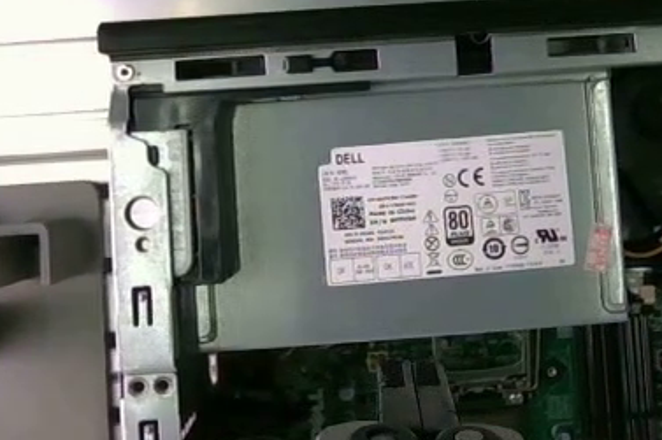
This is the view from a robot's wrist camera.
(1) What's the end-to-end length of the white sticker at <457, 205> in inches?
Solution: 3
